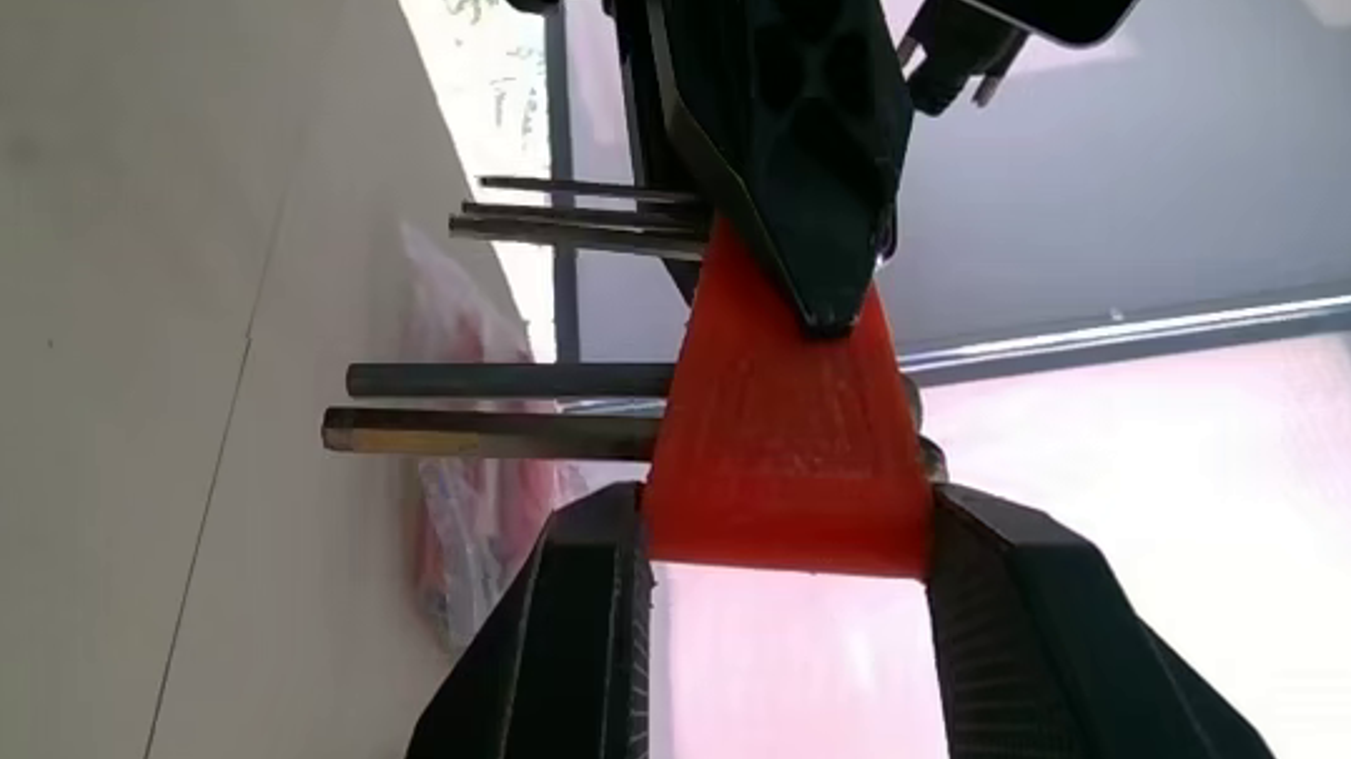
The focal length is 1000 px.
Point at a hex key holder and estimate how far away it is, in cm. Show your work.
Pixel: (788, 437)
Edge pixels: (670, 389), (908, 407)
Size in pixels = sqrt((908 - 670)**2 + (407 - 389)**2) = 239 px
Physical size ~ 2.4 cm
Distance from the camera = focal length * physical size / size in pixels = 1000 * 2.4 / 239 = 10.0 cm
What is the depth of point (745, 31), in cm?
10.4
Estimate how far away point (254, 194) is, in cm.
46.5
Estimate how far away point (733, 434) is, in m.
0.099
